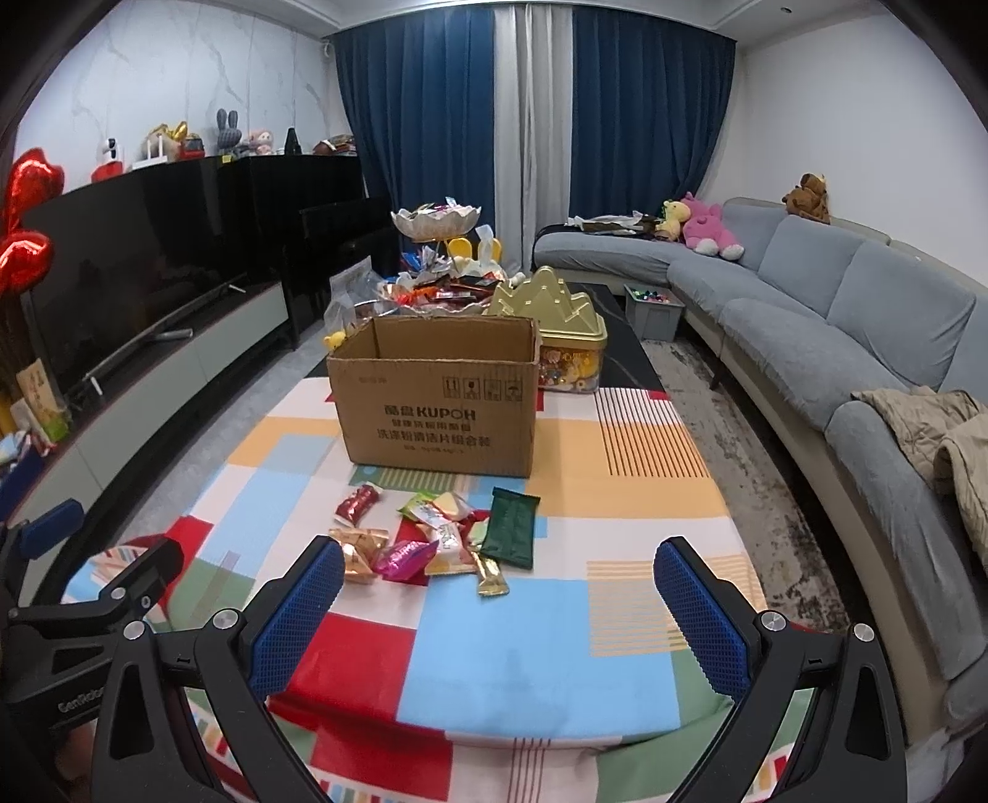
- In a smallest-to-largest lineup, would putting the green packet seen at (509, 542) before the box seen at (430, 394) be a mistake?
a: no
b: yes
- a: no
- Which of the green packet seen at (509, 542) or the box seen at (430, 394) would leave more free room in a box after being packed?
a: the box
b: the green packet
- b: the green packet
